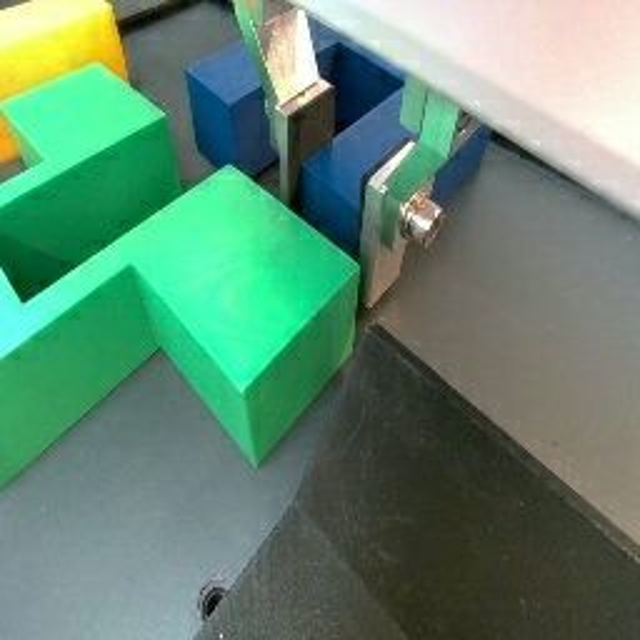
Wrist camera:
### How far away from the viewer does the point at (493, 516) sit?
roughly 7.6 centimeters

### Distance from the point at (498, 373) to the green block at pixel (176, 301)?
roughly 10.4 centimeters

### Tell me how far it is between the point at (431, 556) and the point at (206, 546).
roughly 5.7 centimeters

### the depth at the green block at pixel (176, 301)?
roughly 10.6 centimeters

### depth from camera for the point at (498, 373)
roughly 13.1 centimeters

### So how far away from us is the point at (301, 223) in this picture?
roughly 12.2 centimeters

